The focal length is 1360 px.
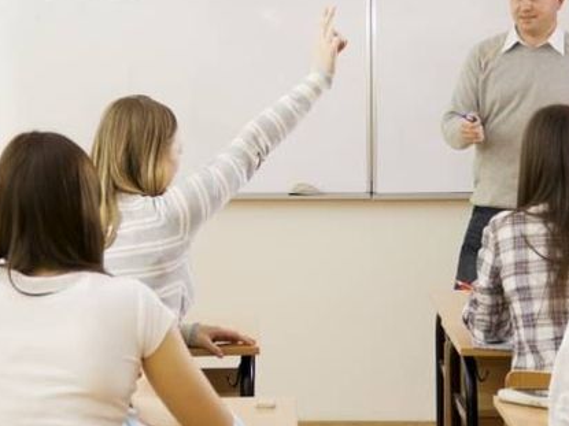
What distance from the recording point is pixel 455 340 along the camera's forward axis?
3580 mm

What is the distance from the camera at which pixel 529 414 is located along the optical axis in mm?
2668

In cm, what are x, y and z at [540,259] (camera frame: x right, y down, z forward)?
(63, 11, 331)

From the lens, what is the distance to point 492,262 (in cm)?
341

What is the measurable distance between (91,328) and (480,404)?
5.54 feet

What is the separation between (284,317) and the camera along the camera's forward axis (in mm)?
5731

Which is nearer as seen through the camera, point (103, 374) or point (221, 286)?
point (103, 374)

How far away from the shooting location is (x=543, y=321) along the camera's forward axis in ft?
10.8

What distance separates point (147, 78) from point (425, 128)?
45.4 inches

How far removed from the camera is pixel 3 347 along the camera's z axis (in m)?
2.27

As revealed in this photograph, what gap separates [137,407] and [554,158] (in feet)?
4.13

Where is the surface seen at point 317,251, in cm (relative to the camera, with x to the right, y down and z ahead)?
(14, 16, 568)

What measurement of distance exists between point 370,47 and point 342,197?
2.06 ft

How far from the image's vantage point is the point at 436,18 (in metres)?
5.52

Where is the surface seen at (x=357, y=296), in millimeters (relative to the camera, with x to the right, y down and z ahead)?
(306, 352, 5717)

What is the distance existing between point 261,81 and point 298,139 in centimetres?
28

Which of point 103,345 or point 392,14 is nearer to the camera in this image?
point 103,345

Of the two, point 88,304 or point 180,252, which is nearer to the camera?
point 88,304

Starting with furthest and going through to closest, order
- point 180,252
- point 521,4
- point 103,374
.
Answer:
point 521,4 → point 180,252 → point 103,374

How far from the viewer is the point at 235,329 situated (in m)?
3.77

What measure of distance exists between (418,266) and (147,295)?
3.47 metres

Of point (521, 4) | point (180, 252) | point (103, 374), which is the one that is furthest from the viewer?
point (521, 4)

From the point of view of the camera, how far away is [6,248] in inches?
93.7
